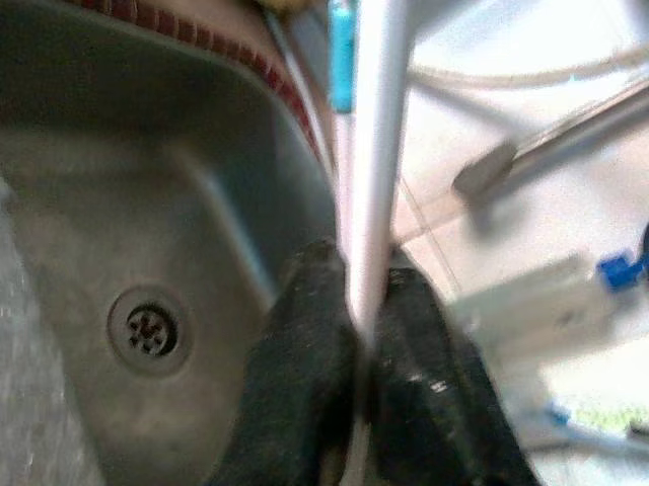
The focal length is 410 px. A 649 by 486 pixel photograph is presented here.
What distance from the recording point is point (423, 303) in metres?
0.065

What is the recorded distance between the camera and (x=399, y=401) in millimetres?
57

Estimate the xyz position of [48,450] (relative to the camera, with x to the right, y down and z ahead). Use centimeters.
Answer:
(-8.0, 6.2, 11.7)

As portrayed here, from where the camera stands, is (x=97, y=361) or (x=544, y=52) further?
(x=544, y=52)

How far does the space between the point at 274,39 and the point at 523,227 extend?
34.8 cm

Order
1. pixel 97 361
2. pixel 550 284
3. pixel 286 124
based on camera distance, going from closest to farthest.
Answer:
pixel 97 361 < pixel 550 284 < pixel 286 124

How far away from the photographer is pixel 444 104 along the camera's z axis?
0.453 m

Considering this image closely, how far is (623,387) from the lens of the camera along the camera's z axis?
0.418 m

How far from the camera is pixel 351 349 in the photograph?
6.1 cm

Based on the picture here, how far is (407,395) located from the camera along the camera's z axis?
56 mm

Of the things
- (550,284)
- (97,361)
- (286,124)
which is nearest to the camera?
(97,361)

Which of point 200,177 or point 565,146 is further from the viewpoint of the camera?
point 200,177

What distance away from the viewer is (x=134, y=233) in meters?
0.409

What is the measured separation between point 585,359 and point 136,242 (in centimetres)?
48.5

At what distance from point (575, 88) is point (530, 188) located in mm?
104

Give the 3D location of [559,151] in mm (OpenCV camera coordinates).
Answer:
(240, -87, 412)

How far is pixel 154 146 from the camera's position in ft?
1.451

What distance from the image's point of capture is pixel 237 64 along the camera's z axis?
0.398 metres

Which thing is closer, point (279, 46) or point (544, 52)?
point (544, 52)

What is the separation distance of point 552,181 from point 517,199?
0.037 meters

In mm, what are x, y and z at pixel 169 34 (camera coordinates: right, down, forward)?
(-123, -160, 320)

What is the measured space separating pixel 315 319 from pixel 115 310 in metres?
0.362
